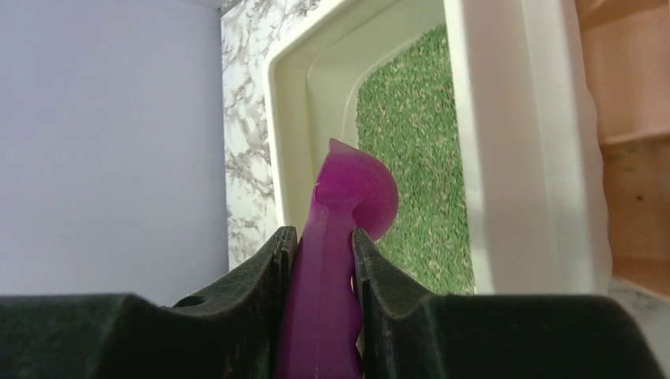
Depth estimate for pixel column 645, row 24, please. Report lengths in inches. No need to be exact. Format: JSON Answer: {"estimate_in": 8}
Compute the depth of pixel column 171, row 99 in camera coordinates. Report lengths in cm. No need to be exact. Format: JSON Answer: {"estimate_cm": 82}
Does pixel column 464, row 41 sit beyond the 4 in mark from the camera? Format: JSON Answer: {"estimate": true}
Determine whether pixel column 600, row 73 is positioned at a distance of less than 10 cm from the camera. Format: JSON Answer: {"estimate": false}
